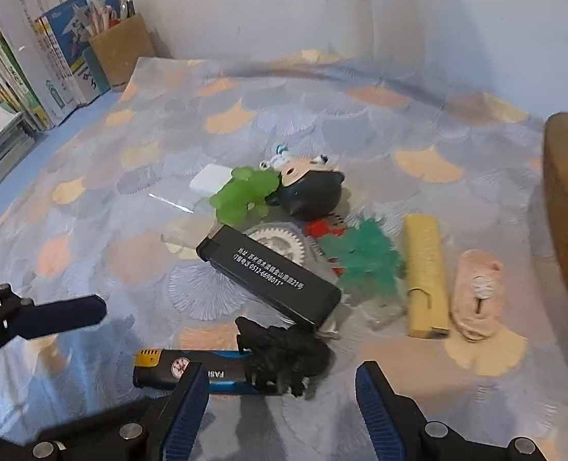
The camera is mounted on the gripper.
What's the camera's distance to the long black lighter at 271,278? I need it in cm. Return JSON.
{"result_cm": 15.2}
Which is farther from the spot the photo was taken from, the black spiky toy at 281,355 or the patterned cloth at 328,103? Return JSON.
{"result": "patterned cloth"}
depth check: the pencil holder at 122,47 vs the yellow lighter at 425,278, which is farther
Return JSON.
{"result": "pencil holder"}
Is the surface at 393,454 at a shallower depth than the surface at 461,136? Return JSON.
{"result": true}
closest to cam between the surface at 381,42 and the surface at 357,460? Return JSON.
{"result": "surface at 357,460"}
